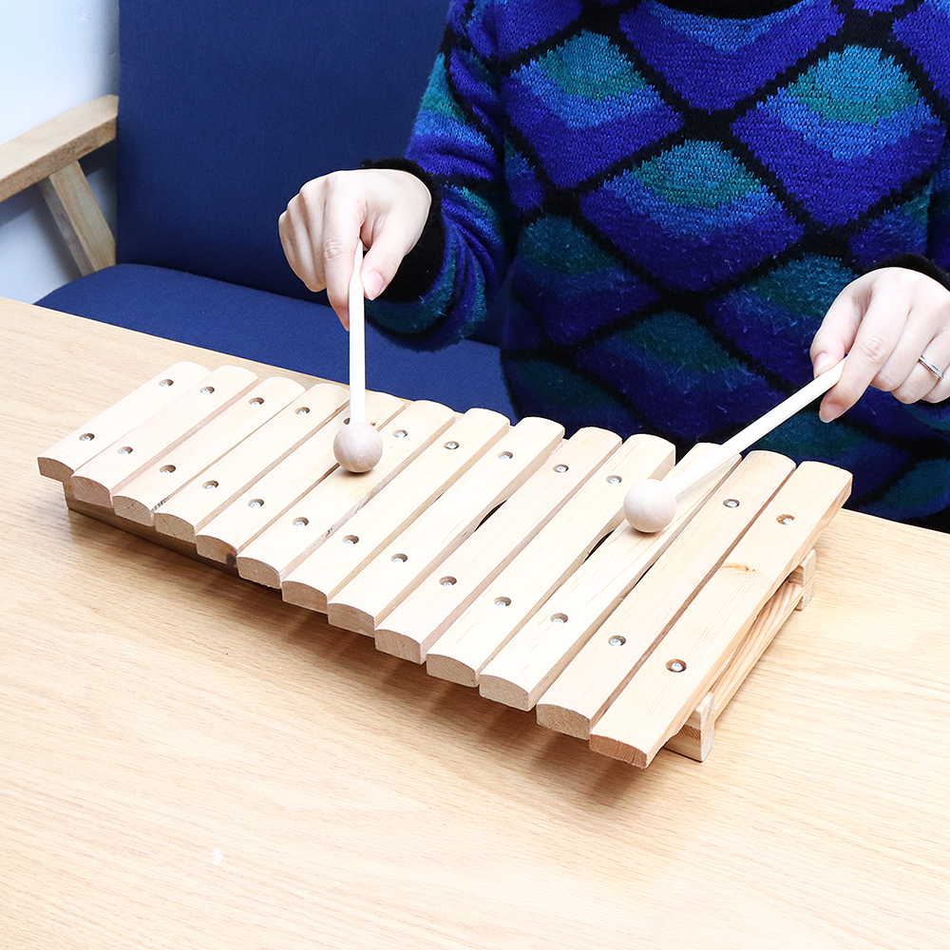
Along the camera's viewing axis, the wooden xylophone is 87.8 cm out.
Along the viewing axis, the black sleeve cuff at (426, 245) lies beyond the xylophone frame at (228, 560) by 17.4 cm.
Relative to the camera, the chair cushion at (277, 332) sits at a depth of 166.4 cm.
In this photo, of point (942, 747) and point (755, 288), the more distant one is point (755, 288).
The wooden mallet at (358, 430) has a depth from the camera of 91.5 cm.
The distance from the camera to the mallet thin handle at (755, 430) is 88.7 cm.
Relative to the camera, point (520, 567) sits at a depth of 85.6 cm.
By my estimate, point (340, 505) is 90.1 cm from the camera.
